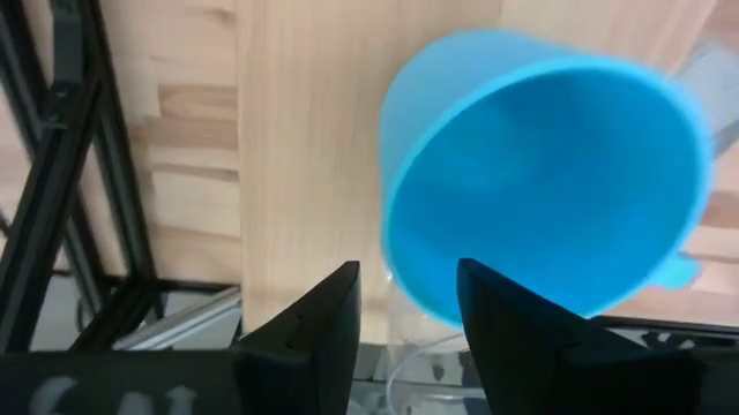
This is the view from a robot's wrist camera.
Would the tool's pointing direction hit within 1 inch of the blue mug at pixel (545, 145)? True or false? -> False
Give the along-axis distance from the fingertip plane to the blue mug at pixel (545, 145). Answer in inches. -> 2.6 inches
